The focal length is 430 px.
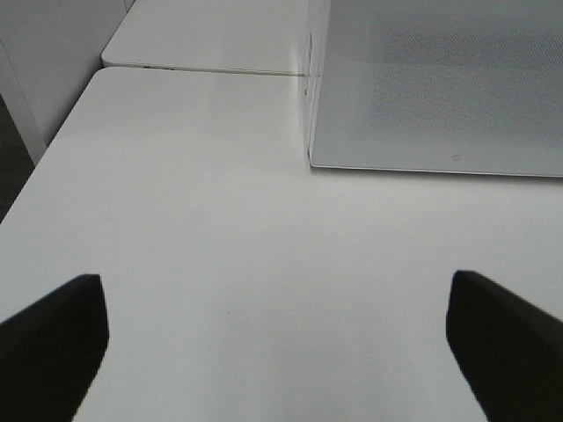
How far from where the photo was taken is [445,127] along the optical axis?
18.31 inches

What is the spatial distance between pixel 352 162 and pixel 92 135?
33.9 cm

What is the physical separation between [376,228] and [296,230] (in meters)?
0.09

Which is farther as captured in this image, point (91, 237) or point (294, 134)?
point (294, 134)

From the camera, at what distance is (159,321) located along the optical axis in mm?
389

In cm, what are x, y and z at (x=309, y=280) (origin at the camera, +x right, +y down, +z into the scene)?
(2.8, 8.5, 41.9)

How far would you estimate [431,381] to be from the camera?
1.160 ft

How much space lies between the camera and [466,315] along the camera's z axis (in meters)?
0.11

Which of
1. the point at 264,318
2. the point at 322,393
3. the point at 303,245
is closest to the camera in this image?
the point at 322,393

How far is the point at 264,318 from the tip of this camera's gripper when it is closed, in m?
0.28

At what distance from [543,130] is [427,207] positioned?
14.2 centimetres

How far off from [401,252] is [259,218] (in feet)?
0.50

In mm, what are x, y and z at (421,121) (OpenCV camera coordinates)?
(150, -74, 461)

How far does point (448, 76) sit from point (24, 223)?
1.511ft

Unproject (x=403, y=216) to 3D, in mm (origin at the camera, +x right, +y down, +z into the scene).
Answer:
(135, 27, 476)

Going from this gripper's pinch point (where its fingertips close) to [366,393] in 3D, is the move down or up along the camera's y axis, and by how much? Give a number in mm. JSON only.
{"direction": "down", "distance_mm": 128}

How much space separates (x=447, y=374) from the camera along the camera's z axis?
35.7 centimetres

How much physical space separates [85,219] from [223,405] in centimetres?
25.2

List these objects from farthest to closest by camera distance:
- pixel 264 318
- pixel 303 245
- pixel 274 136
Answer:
pixel 274 136 > pixel 303 245 > pixel 264 318

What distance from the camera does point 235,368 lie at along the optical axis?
0.36 m

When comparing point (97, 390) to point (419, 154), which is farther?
point (419, 154)

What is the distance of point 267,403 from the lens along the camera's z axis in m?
0.34

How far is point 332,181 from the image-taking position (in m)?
0.51

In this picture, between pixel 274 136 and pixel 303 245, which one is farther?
pixel 274 136

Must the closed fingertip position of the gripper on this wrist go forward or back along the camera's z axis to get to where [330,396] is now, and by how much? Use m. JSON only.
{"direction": "forward", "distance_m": 0.223}

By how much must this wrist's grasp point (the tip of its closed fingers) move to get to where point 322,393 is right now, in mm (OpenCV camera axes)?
(34, 128, 225)

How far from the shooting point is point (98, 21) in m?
0.71
